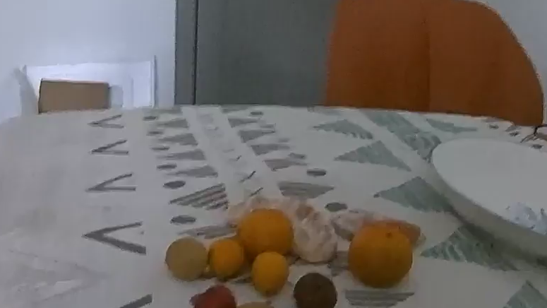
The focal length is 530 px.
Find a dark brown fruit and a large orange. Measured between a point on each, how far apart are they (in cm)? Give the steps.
Dark brown fruit: pixel (316, 297), depth ≈ 30.3 cm
Large orange: pixel (379, 249), depth ≈ 32.5 cm
Gap in the image plane ≈ 5.3 cm
Depth gap = 32.5 − 30.3 = 2.2 cm
Distance = √(gap in the image plane² + depth gap²) = √(5.3² + 2.2²) = 5.7 cm
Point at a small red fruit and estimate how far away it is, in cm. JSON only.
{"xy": [214, 306], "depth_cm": 29.2}
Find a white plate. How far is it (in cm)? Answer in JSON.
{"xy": [508, 188], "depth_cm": 46.0}
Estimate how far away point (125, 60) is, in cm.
178.0
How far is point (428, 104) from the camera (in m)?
0.946
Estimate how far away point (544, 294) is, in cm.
32.8
